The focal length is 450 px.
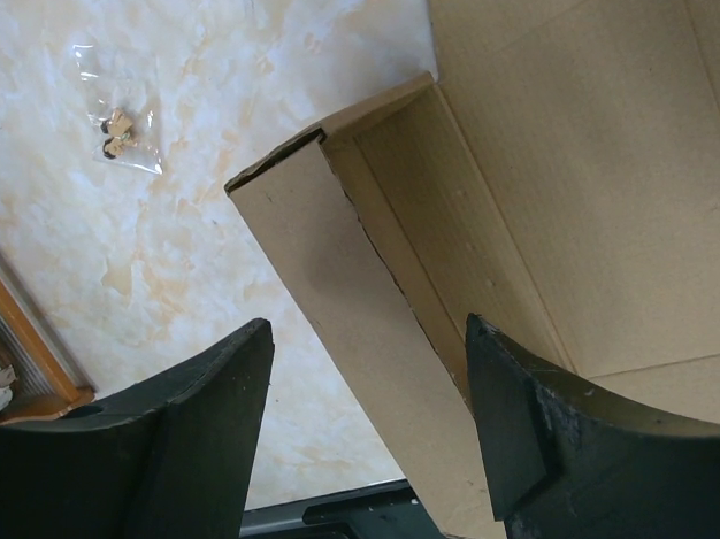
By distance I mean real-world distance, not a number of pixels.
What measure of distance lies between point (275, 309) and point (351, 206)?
0.18m

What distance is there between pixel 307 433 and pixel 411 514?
101 mm

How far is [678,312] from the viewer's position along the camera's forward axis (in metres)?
0.21

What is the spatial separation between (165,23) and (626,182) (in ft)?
0.80

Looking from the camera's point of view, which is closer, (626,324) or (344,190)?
(344,190)

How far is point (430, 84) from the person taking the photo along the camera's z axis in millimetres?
196

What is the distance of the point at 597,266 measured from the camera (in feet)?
0.69

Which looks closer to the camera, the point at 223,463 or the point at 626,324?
the point at 223,463

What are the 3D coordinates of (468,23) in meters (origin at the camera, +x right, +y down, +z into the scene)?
(0.046, -0.103, 0.187)

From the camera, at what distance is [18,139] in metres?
0.32

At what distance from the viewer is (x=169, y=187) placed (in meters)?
0.29

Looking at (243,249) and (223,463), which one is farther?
(243,249)

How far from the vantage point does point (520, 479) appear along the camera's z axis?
93mm

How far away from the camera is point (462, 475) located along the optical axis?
172 millimetres

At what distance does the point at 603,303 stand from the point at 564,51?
11.8 cm

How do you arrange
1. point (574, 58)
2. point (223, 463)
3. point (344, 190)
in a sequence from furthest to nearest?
1. point (574, 58)
2. point (344, 190)
3. point (223, 463)

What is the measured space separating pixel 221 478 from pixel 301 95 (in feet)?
0.61

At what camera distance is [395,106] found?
18.6 cm

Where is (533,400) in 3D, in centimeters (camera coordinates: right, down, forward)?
(3.3, 2.5, 8.6)

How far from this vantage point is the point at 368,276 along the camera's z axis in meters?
0.14

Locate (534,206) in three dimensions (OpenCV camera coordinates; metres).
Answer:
(0.082, -0.030, 0.210)

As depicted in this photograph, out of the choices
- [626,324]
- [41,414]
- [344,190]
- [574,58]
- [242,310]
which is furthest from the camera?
[41,414]

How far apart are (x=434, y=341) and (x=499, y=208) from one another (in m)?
0.09
